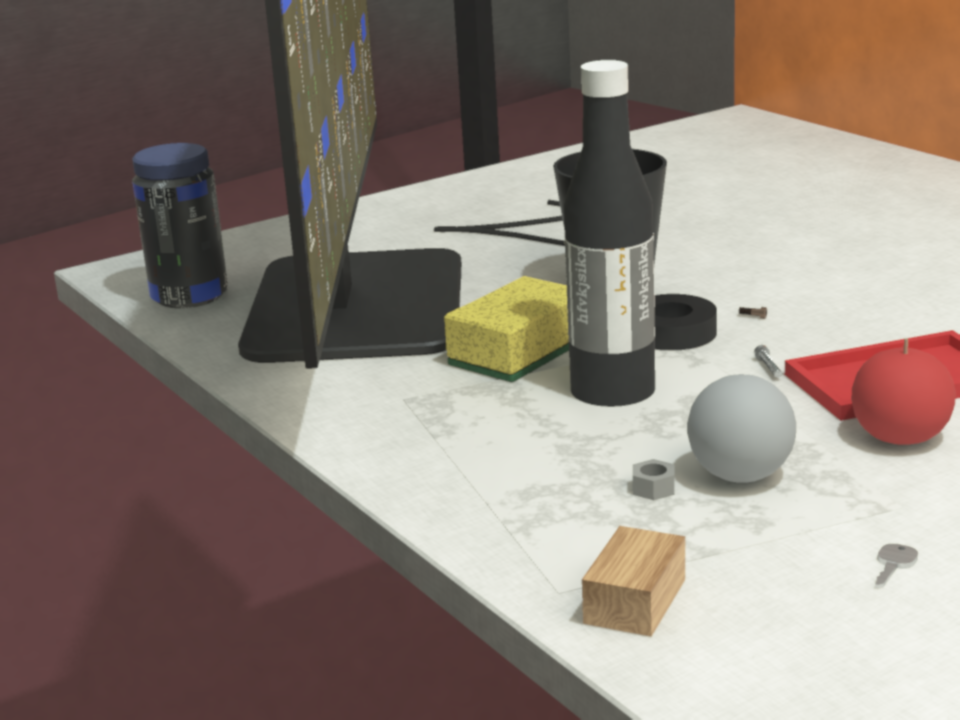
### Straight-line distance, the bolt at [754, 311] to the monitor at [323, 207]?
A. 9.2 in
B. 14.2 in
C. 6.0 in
B

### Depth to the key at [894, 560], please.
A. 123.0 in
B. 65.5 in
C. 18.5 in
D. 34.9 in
D

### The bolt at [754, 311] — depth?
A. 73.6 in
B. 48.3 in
B

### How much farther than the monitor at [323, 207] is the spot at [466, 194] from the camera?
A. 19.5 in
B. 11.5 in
A

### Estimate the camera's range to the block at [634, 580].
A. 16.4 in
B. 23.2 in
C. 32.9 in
C

